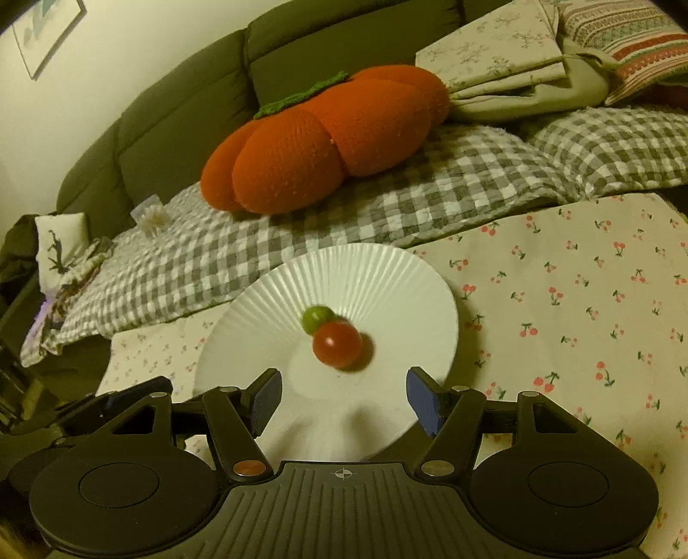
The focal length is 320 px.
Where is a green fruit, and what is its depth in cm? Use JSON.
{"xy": [314, 317], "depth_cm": 26.5}
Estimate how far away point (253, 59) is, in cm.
68.8
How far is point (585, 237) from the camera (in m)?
0.228
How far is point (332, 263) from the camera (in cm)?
29.8
